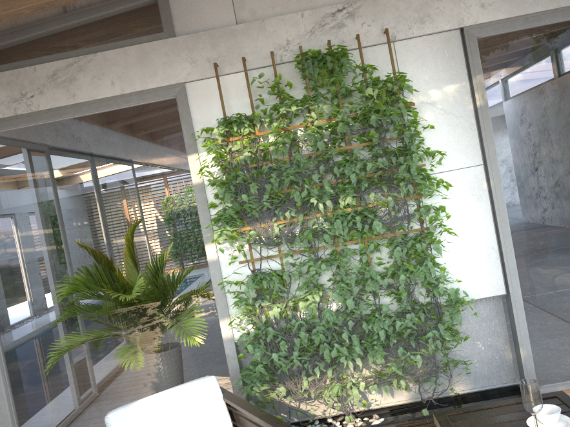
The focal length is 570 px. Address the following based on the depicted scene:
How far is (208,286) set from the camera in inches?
164

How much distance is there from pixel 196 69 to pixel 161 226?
3.78ft

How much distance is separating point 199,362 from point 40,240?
4.81ft

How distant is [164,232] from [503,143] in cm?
251

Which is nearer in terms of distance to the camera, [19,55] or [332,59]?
[332,59]

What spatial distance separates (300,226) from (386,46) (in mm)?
1413

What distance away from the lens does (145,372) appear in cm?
421

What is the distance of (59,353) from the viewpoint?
423 centimetres

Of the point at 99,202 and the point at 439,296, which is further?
the point at 99,202

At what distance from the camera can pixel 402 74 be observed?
12.8 ft

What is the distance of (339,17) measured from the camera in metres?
4.01

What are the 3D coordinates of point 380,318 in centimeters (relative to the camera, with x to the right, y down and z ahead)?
(65, 71, 388)

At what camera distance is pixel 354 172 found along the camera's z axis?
389cm

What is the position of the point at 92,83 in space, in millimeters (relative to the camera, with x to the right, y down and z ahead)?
(-1373, -929, 4087)

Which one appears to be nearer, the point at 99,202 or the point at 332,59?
the point at 332,59

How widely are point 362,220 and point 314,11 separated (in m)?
1.50

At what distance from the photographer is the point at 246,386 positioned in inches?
155

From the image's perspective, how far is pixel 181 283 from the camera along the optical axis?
165 inches

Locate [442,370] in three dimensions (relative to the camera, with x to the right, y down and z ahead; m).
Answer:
(1.10, 1.10, 3.99)

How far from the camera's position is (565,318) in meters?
4.10

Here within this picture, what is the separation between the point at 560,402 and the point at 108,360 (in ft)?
9.86
